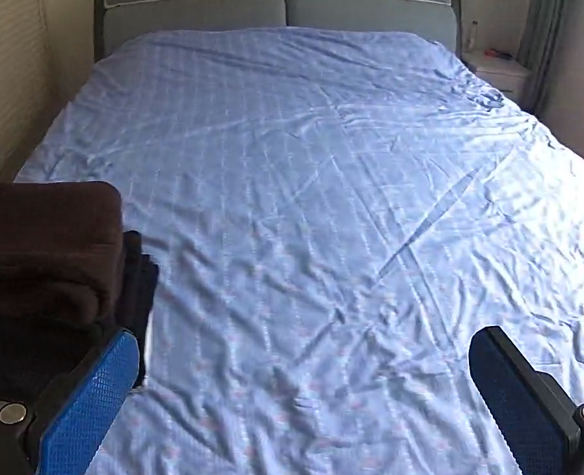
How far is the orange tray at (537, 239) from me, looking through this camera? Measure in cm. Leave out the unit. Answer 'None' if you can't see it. None
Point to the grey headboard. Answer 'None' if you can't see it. (283, 0)
